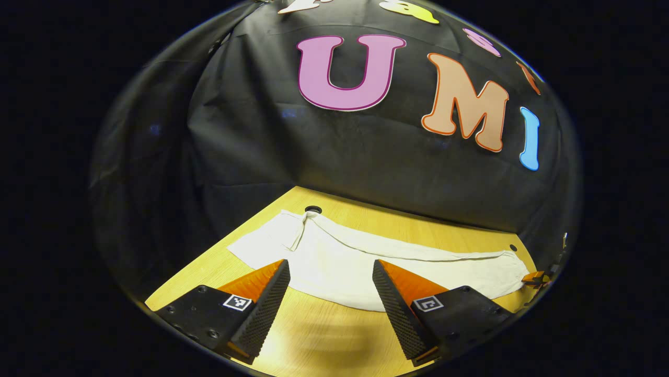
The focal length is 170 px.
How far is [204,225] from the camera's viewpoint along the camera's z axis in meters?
0.587

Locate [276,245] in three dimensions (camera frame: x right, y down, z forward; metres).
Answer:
(-0.138, 0.149, 0.367)

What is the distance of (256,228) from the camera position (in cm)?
42.0

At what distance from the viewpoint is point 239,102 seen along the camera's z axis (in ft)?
1.466

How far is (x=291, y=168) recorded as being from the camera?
595 mm

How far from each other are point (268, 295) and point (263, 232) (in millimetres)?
357

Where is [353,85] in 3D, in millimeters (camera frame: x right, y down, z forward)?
(51, -321, 361)

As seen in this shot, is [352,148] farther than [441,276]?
Yes

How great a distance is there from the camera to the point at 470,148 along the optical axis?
35.4cm

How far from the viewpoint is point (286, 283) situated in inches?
4.82

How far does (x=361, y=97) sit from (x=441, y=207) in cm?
47.0

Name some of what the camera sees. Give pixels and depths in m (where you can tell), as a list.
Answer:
- black cloth wall (262,157): 0.573 m
- white trousers (366,262): 0.340 m
- wooden table (334,345)

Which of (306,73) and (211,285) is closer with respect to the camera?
(211,285)

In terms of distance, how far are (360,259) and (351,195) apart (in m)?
0.286

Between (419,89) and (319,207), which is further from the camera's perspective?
(319,207)

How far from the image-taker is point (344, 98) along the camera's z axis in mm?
392

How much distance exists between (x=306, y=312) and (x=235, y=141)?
0.630m

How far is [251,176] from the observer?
1.959 ft
